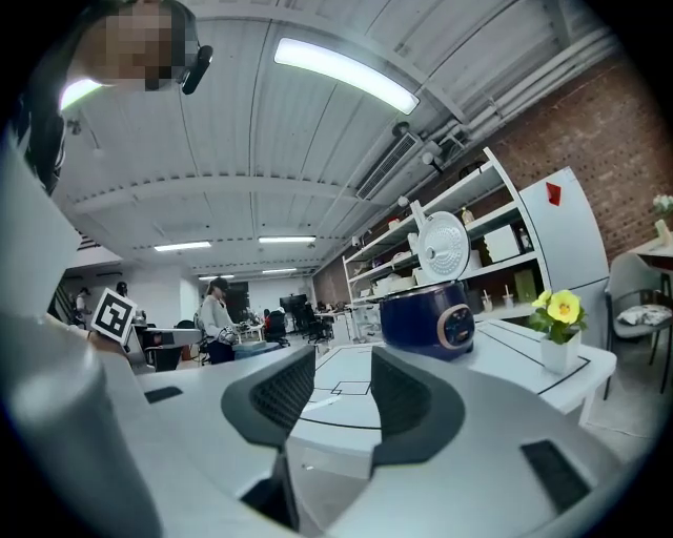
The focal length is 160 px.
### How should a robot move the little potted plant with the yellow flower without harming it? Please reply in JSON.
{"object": "potted yellow flower", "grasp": "hold the white pot by its sides", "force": "gentle", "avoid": "squeezing the petals or leaves", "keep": "upright"}

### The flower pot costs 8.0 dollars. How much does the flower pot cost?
8.0 dollars

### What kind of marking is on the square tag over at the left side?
It has a blocky black-and-white pattern like a fiducial marker.

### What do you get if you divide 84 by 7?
It's 12

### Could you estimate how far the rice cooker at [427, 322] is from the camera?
approx. 0.35m

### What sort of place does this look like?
It looks like an open indoor workspace with a white ceiling, shelves and a brick wall.

